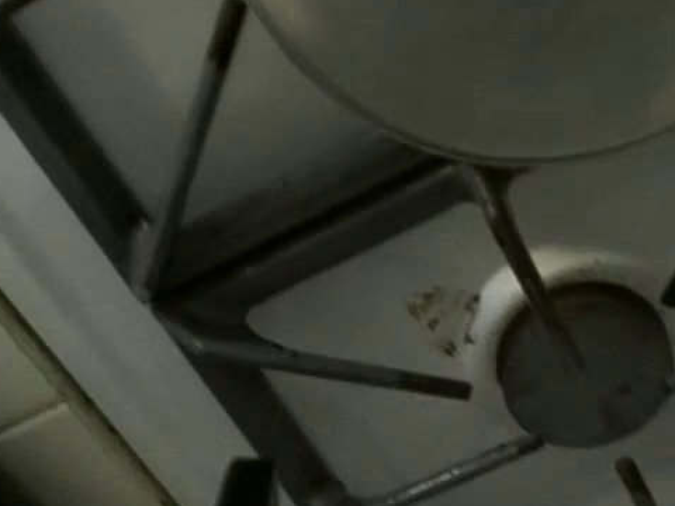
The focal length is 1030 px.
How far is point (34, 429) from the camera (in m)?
0.416
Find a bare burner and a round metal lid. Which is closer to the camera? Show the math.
Bare burner: pixel (582, 408), depth ≈ 39.7 cm
Round metal lid: pixel (533, 7), depth ≈ 22.9 cm
Compare the depths: 22.9 < 39.7
Closer: round metal lid
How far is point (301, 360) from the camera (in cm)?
40.1
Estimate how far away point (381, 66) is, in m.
0.235
